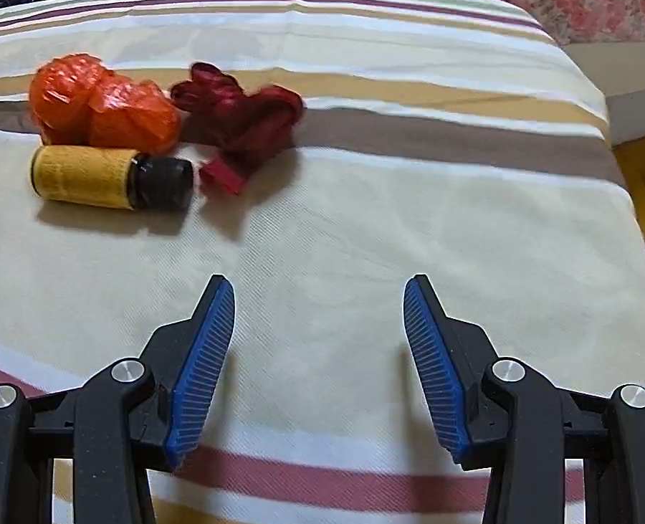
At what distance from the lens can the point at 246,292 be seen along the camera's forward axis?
0.479 feet

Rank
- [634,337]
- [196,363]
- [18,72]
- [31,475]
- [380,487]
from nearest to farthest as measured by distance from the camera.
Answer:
[31,475] → [196,363] → [380,487] → [634,337] → [18,72]

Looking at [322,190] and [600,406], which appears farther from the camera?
[322,190]

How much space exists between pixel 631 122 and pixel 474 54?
3.748 feet

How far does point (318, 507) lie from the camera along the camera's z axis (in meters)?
0.109

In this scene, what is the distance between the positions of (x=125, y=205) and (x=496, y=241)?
140 mm

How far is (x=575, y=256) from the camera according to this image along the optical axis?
0.501ft

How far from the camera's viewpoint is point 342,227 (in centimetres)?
16.0

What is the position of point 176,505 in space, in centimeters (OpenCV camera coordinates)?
(-4.0, 7.1, 10.7)

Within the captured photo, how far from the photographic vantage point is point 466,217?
16.3 cm

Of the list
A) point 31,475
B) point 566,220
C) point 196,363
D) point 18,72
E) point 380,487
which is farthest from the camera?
point 18,72

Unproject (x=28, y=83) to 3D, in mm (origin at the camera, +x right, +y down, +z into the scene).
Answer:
(-193, -106, 223)

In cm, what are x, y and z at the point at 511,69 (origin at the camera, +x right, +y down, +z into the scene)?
(11.1, -10.7, 22.2)

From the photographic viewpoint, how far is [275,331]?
138mm

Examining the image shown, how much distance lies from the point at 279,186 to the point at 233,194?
23 millimetres

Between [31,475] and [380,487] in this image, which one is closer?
[31,475]

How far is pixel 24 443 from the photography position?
62 millimetres

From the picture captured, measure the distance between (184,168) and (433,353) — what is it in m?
0.109

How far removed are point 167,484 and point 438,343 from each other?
85 mm

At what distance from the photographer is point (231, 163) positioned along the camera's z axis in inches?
6.38

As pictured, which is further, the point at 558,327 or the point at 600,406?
the point at 558,327

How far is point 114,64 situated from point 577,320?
0.274 metres

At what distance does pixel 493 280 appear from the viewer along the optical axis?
0.486 feet
